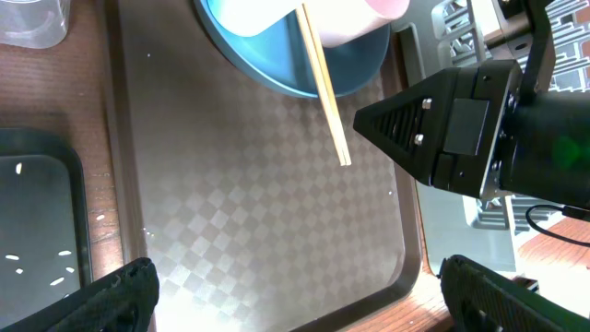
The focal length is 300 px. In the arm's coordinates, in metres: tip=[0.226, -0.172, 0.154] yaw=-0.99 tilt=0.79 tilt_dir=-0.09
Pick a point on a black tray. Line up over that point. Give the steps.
Black tray: pixel (43, 221)
Spot straight below the gripper: (183, 232)
Error right in the picture ≈ -0.085 m
Error up in the picture ≈ 0.009 m
Picture right, in the arm's axes = (cos(yaw), sin(yaw)) = (cos(-0.99), sin(-0.99)) = (0.549, -0.836)
Picture up, in the arm's axes = (-sin(yaw), cos(yaw)) = (0.836, 0.549)
Move = error right · picture right + error up · picture up = -0.085 · (0.549, -0.836) + 0.009 · (0.836, 0.549) = (-0.039, 0.076) m
Goal = tip + move = (0.226, -0.172) + (-0.039, 0.076) = (0.187, -0.096) m
Length of the move = √((-0.039)² + 0.076²) = 0.085 m
Lined up already (within 0.02 m)? 0.085 ≥ 0.02, so no
